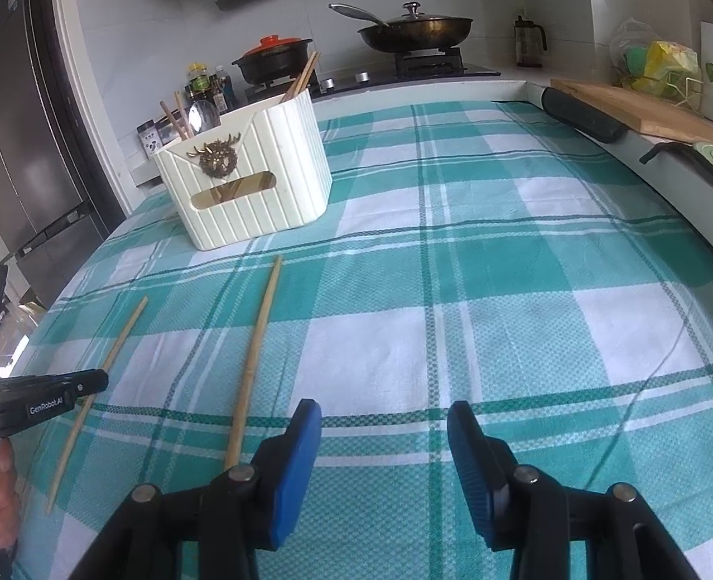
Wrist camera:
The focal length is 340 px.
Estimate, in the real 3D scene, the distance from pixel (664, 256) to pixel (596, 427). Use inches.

It's about 7.1 in.

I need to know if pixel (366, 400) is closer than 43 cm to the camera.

Yes

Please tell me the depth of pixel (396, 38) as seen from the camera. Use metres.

Pixel (396, 38) sits about 0.708 m away.

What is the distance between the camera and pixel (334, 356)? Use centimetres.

It's 20.4 cm away.

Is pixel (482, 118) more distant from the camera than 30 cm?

Yes

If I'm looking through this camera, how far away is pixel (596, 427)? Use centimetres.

12.6 cm.

